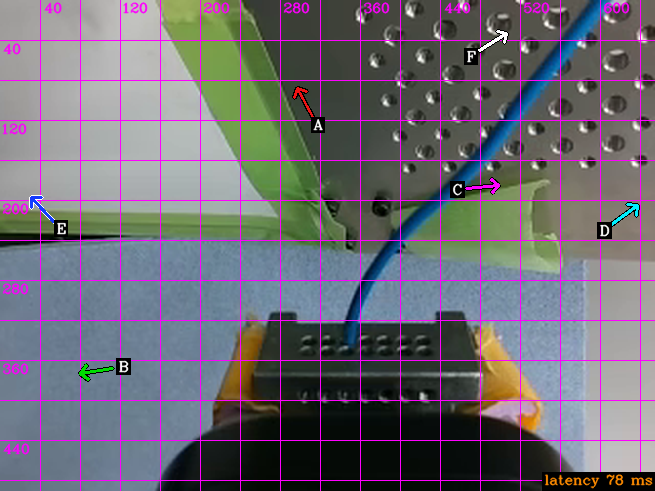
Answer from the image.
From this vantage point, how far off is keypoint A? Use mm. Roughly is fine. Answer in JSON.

{"value_mm": 285}

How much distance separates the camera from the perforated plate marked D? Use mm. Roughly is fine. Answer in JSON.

{"value_mm": 283}

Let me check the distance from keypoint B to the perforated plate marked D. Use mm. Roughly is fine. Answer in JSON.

{"value_mm": 466}

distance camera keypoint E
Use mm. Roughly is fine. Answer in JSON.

{"value_mm": 444}

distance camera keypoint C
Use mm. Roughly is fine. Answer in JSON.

{"value_mm": 298}

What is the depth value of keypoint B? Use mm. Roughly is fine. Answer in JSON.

{"value_mm": 548}

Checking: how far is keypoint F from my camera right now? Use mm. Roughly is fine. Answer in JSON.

{"value_mm": 234}

